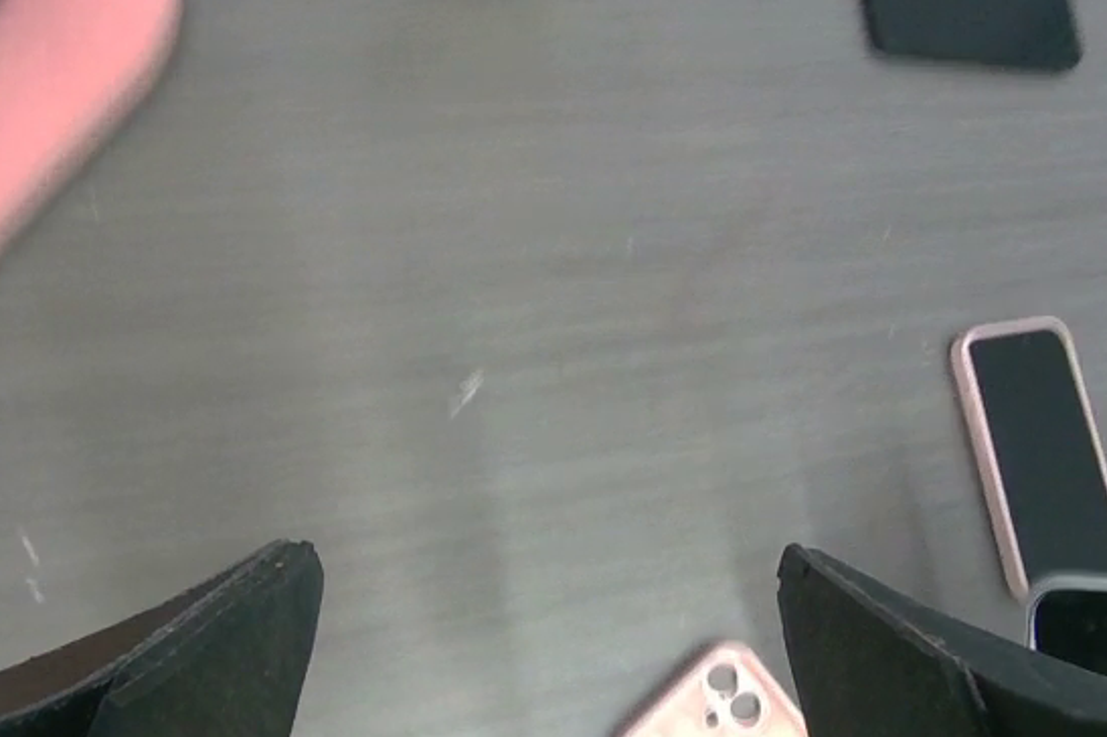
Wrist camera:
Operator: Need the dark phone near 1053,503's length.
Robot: 14.2 cm
